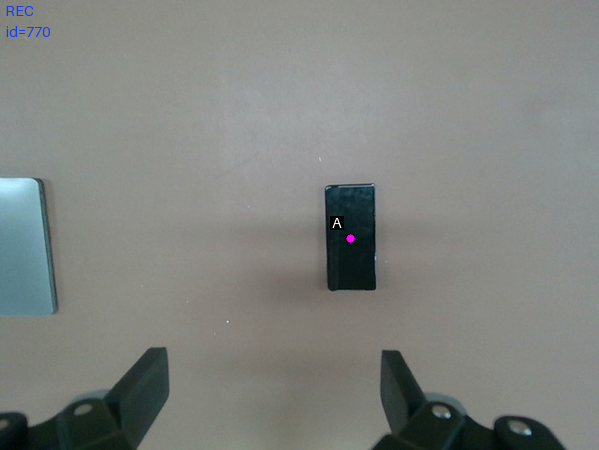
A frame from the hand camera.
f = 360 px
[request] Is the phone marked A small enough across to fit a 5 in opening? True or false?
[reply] true
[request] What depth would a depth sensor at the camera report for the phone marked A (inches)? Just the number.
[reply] 20.9
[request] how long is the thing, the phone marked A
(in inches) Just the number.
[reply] 6.1
